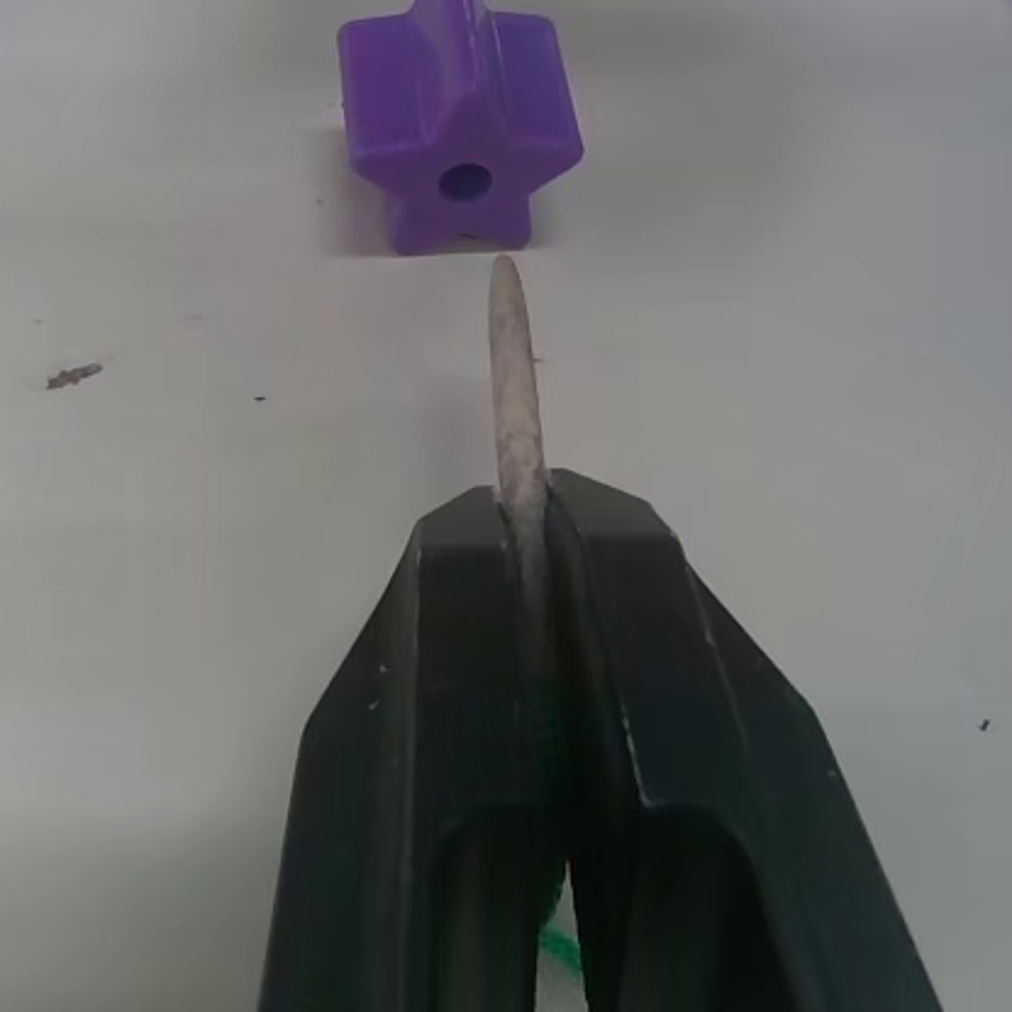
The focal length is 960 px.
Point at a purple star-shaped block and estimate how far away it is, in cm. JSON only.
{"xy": [459, 103], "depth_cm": 12.2}
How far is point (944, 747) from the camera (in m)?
0.10
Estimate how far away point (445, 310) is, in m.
0.14
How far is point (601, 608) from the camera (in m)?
0.07
